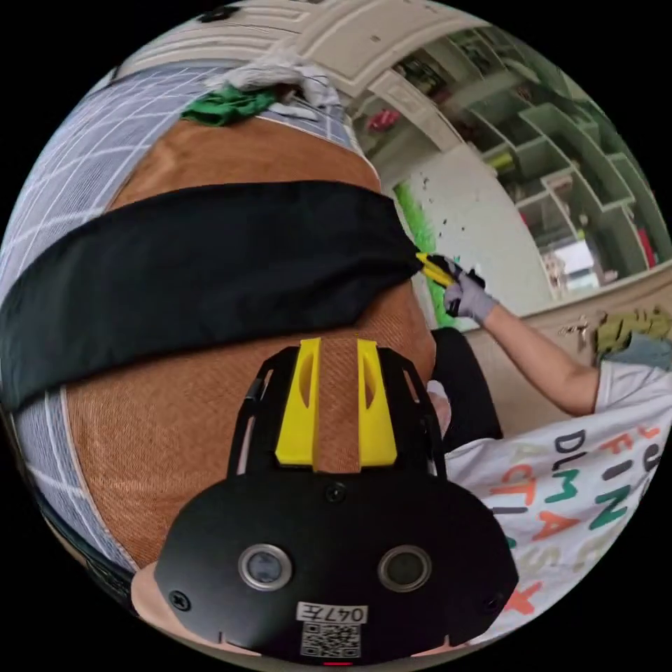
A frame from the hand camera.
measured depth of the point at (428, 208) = 2.045 meters.
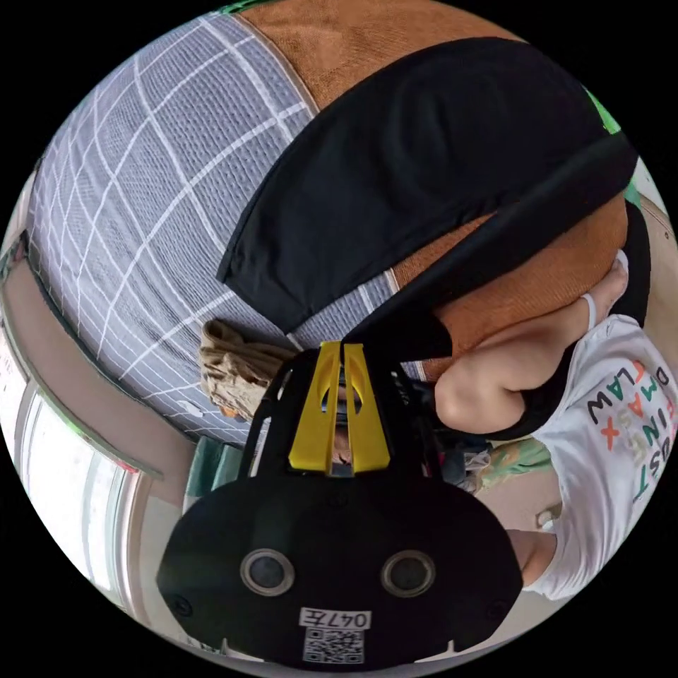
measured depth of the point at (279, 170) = 0.269 meters.
